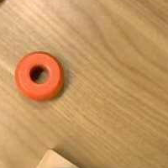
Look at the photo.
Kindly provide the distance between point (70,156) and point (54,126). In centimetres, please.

3.2 cm

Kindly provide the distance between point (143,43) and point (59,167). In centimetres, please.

14.1 cm

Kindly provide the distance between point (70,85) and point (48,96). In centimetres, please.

2.8 cm

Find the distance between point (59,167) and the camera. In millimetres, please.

274 mm

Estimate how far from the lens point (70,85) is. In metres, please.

0.307 m

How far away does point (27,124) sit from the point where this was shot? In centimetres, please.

29.7 cm

